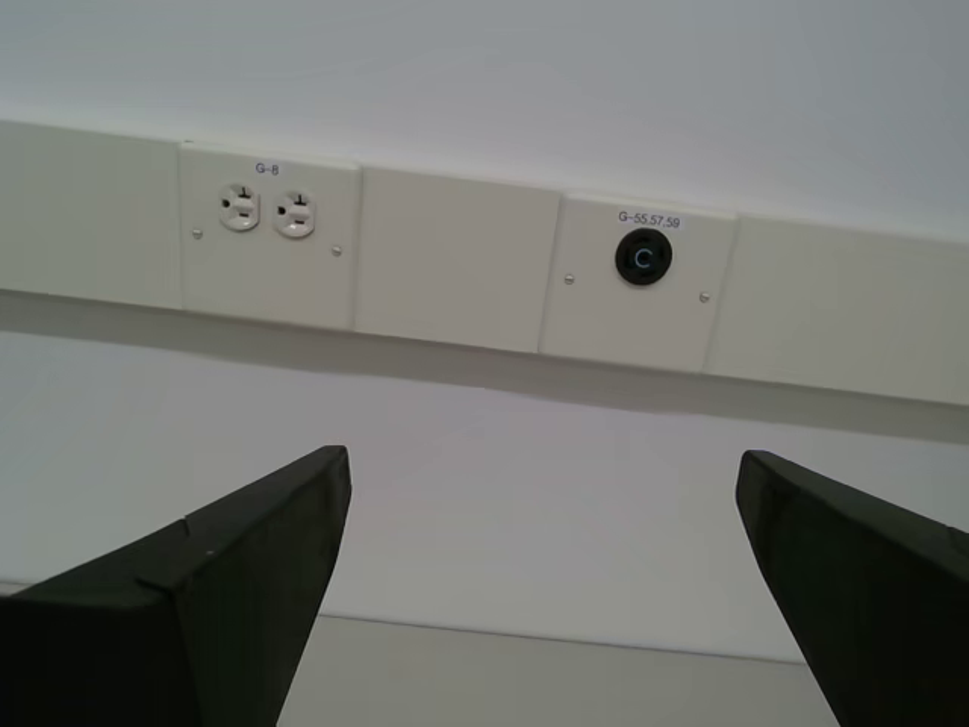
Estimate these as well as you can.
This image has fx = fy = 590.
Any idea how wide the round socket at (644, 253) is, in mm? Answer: 42 millimeters.
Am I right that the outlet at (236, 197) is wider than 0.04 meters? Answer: Nope.
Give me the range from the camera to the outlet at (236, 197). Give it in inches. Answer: 16.4 inches.
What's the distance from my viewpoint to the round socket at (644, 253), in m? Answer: 0.430 meters.
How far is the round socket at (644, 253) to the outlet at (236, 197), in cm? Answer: 29.7 centimeters.
